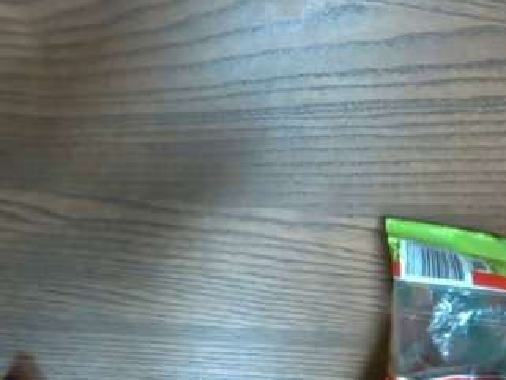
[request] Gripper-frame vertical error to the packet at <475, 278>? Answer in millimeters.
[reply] 136 millimeters down
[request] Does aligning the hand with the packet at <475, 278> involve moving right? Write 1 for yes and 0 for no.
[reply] 1
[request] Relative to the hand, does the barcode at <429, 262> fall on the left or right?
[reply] Right
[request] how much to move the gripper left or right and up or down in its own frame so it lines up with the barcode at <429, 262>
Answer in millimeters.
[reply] 104 millimeters to the right, then 123 millimeters down
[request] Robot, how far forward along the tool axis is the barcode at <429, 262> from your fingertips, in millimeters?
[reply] About 170 millimeters
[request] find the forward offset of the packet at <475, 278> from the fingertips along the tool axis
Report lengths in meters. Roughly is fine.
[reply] About 0.17 meters
